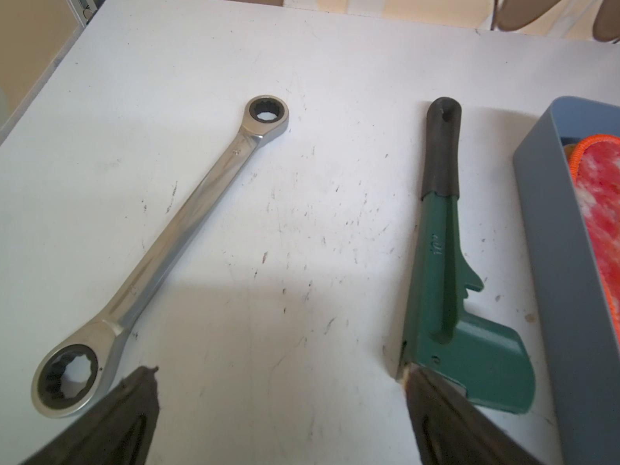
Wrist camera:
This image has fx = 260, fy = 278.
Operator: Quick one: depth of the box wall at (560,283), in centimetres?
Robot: 16.8cm.
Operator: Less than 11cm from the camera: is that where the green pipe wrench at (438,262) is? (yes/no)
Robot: No.
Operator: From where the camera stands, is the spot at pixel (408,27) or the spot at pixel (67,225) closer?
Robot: The spot at pixel (67,225).
